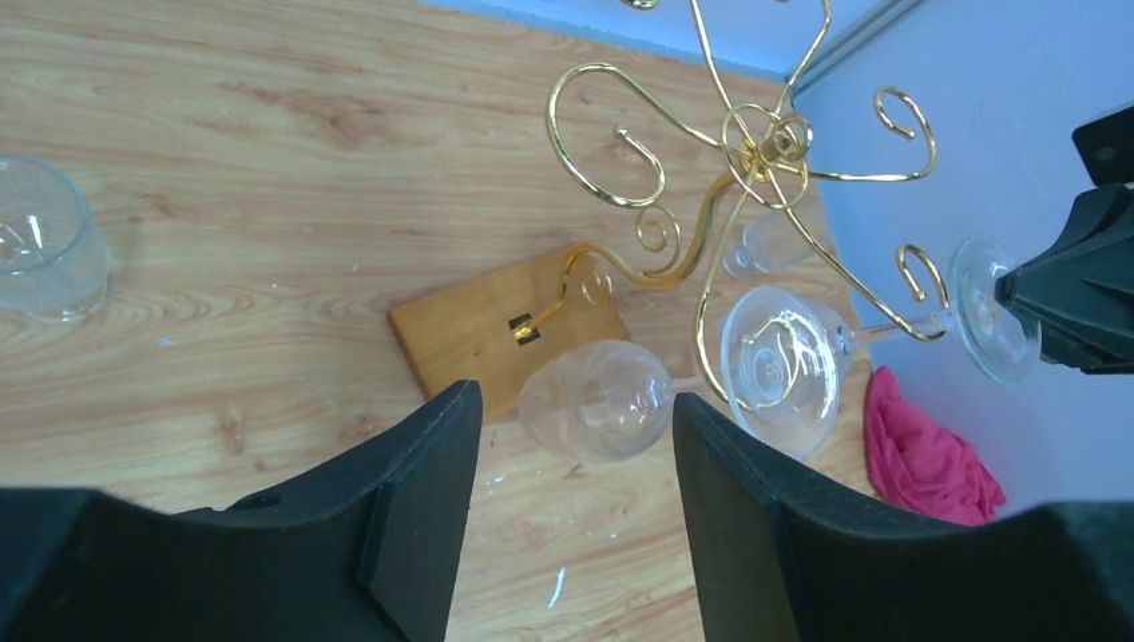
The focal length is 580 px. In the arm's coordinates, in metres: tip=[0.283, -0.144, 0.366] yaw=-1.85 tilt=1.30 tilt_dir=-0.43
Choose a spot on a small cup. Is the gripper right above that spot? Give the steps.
Small cup: at (44, 221)
Spot straight below the gripper: (354, 499)
Error right in the image: about -0.205 m
Error up in the image: about 0.132 m
Image right, in the arm's axes = (cos(yaw), sin(yaw)) = (cos(-1.85), sin(-1.85)) = (-0.276, -0.961)
Image up, in the arm's axes = (-sin(yaw), cos(yaw)) = (0.961, -0.276)
Move = error right * image right + error up * image up = -0.205 * (-0.276, -0.961) + 0.132 * (0.961, -0.276) = (0.183, 0.161) m
Target = tip + move = (0.283, -0.144) + (0.183, 0.161) = (0.466, 0.017) m
Distance to move = sqrt(0.183^2 + 0.161^2) = 0.244 m
Lined up (within 0.02 m)? 0.244 >= 0.02, so no
